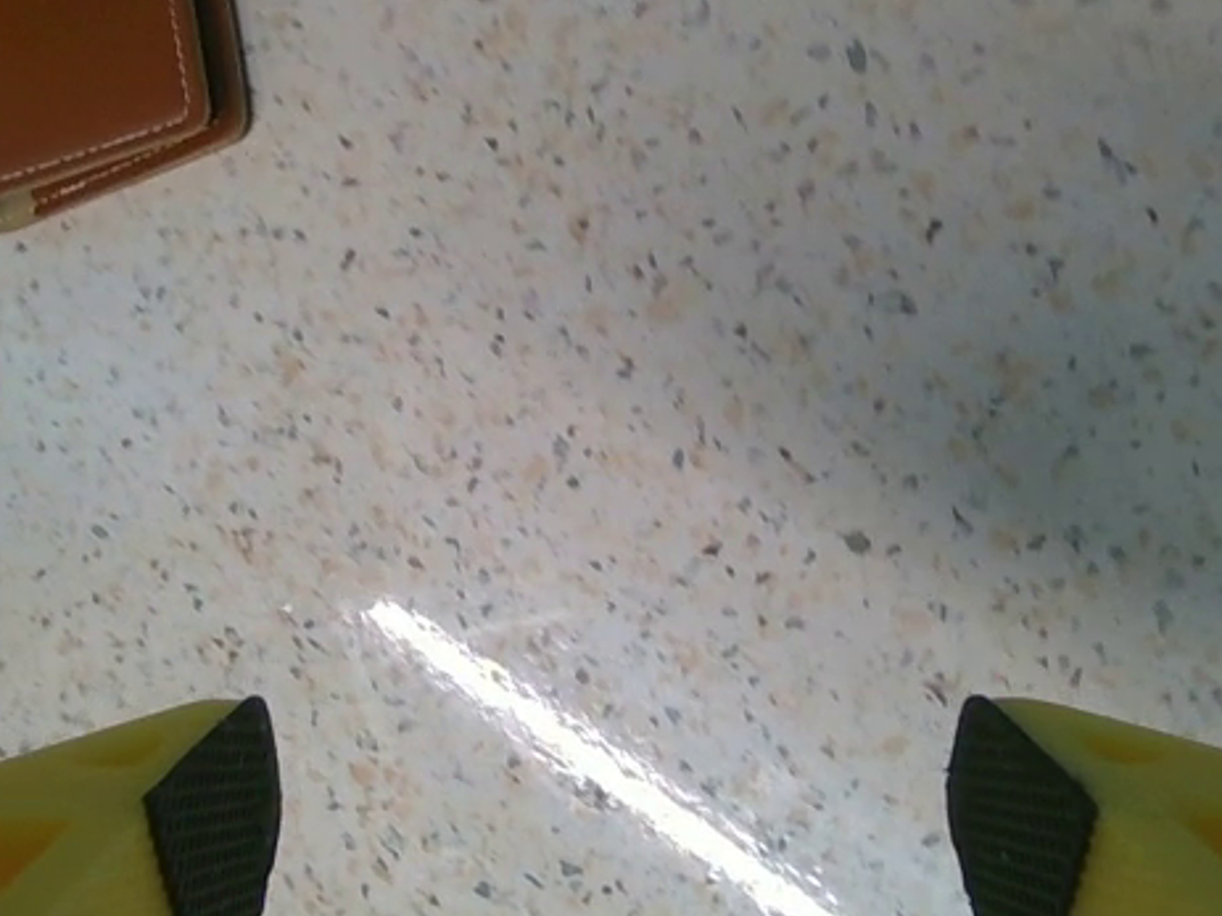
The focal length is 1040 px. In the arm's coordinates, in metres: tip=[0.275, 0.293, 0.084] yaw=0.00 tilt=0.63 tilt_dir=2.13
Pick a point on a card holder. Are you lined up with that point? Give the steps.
Card holder: pixel (75, 67)
Going straight down, the gripper lands at: (782, 612)
Offset right in the picture ≈ -0.132 m
Offset up in the picture ≈ 0.101 m
Picture right, in the arm's axes = (cos(yaw), sin(yaw)) = (cos(0.00), sin(0.00)) = (1.000, 0.000)
Picture up, in the arm's axes = (-sin(yaw), cos(yaw)) = (0.000, 1.000)
Move = offset right * picture right + offset up * picture up = -0.132 * (1.000, 0.000) + 0.101 * (0.000, 1.000) = (-0.132, 0.101) m
Goal = tip + move = (0.275, 0.293) + (-0.132, 0.101) = (0.143, 0.394) m
Length of the move = sqrt((-0.132)^2 + 0.101^2) = 0.166 m
Lined up (within 0.02 m)? 0.166 >= 0.02, so no
